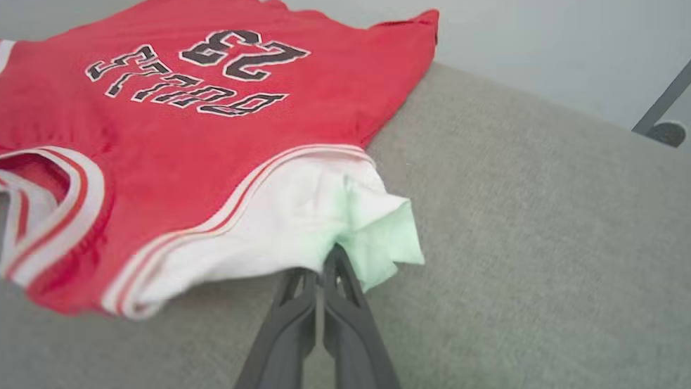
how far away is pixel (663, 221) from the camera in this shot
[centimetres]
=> 23.2
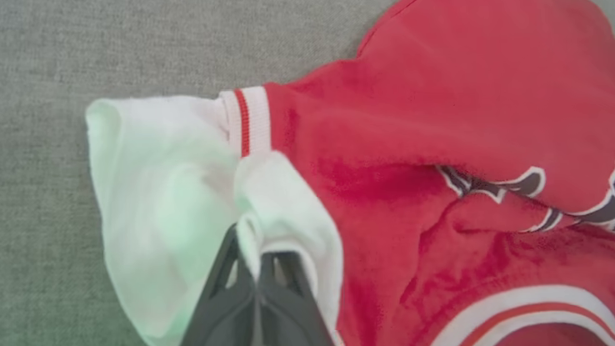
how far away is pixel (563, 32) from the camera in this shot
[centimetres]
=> 27.7
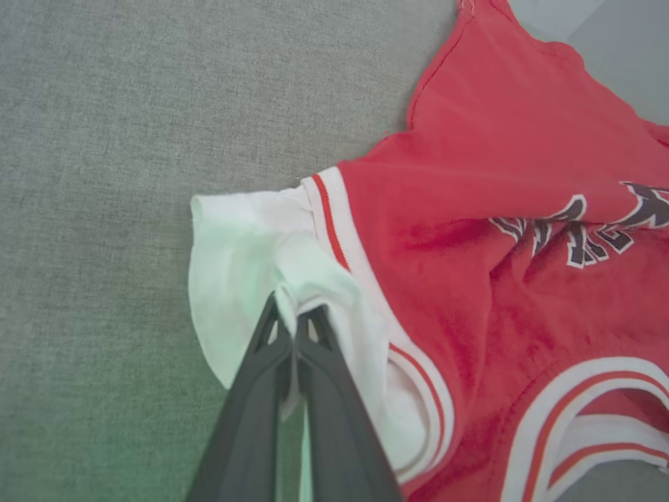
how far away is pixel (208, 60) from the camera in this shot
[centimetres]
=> 16.1
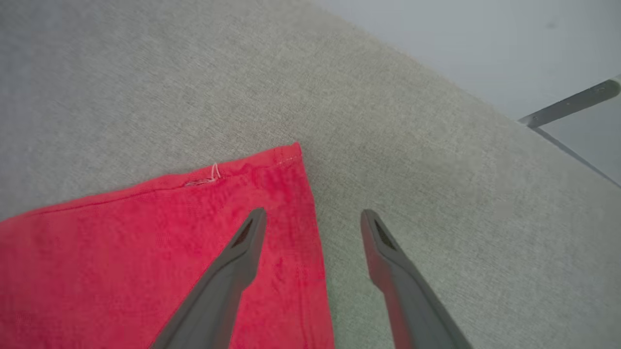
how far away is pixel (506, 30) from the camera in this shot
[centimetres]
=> 28.2
